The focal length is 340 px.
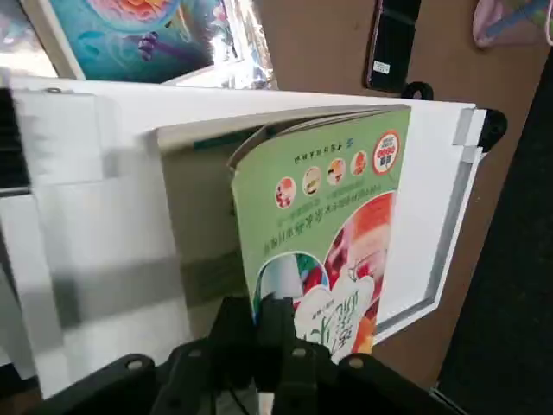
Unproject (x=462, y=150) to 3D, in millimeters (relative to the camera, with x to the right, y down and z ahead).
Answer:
(204, -67, 370)

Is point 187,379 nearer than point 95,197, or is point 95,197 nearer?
point 187,379

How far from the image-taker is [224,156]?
0.171 m

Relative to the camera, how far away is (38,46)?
21.4 centimetres

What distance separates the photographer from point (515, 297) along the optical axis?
0.796m

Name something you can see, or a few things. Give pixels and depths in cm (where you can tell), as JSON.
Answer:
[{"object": "book", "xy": [325, 203]}, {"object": "white stand", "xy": [432, 207], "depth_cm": 37.4}]

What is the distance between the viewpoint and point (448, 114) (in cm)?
33.2

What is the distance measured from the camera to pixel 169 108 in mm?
156

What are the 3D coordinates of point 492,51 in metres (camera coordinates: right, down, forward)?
(0.362, -0.270, 0.561)

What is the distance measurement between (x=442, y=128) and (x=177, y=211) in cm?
28.3

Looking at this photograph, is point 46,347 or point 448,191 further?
point 448,191

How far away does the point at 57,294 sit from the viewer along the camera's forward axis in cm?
16.0

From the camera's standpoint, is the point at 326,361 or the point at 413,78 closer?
the point at 326,361

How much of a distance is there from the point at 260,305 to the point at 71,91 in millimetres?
116

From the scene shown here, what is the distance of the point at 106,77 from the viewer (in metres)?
0.217

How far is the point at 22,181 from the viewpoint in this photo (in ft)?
0.435

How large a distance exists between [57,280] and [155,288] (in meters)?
0.047

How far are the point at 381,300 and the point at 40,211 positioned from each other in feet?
1.088
